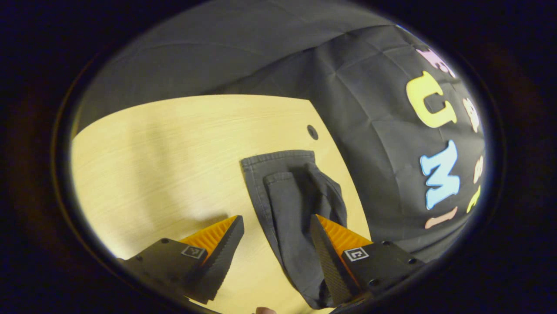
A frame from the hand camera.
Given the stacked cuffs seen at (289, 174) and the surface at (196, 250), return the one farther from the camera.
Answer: The stacked cuffs seen at (289, 174)
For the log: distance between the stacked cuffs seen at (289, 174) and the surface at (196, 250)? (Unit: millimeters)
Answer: 232 mm
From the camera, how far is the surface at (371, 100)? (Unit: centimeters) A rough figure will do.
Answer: 57 cm
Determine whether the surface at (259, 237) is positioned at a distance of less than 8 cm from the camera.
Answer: No
